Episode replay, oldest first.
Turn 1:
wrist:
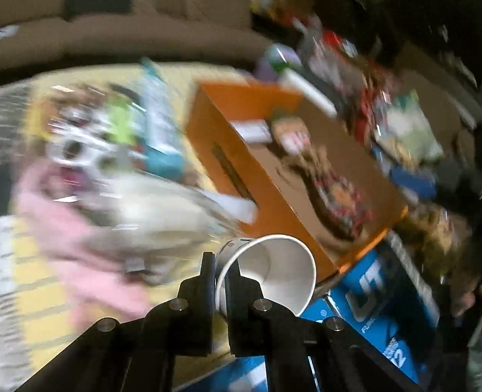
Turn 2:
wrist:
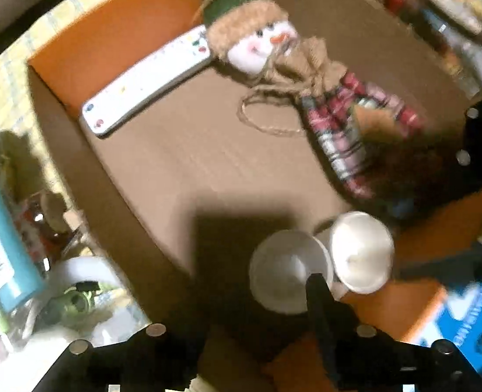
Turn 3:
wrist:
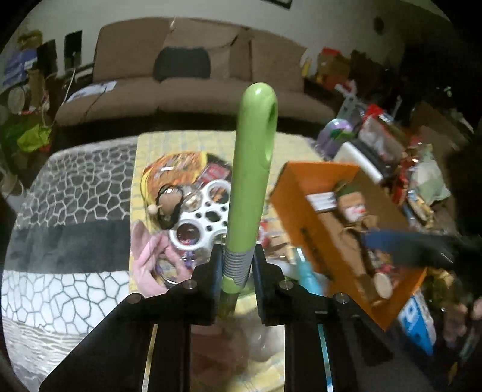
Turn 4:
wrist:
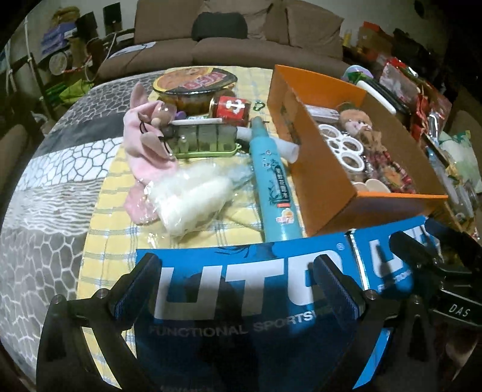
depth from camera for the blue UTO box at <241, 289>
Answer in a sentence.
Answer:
It's about 108 mm away.
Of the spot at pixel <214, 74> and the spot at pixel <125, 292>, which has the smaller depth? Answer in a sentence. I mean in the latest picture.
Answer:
The spot at pixel <125, 292> sits closer.
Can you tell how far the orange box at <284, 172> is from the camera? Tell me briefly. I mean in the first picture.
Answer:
390 mm.
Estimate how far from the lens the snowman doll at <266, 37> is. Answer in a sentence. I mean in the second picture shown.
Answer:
The camera is 200 mm from the snowman doll at <266, 37>.
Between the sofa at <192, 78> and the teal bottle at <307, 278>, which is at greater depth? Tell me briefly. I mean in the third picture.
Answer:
The sofa.
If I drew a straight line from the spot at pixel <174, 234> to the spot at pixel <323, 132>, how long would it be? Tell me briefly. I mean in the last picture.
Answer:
~280 mm
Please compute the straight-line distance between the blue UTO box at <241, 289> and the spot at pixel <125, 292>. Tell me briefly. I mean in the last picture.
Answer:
Close to 70 mm.
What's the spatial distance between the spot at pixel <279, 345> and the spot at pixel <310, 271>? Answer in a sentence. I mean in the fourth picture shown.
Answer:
That's roughly 56 mm.
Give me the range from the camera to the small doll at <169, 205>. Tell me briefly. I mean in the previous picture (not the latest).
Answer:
About 201 mm from the camera.
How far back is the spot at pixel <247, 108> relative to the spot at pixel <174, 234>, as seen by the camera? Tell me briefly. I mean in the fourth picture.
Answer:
About 115 mm further away.
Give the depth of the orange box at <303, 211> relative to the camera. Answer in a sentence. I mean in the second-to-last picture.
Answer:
It's 264 mm away.
